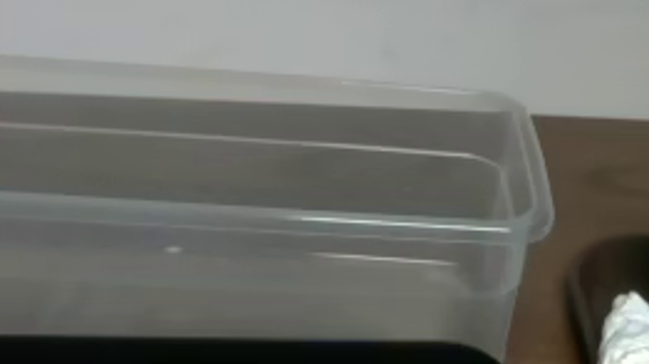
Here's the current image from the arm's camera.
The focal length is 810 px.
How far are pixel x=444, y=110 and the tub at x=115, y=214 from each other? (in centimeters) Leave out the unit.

17.0

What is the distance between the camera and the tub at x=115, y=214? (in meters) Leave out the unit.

0.290

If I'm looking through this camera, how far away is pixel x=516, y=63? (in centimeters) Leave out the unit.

60.1

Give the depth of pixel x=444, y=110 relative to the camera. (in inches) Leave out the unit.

15.4

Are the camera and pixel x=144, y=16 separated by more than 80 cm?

no

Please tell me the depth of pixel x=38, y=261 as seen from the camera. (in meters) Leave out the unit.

0.308

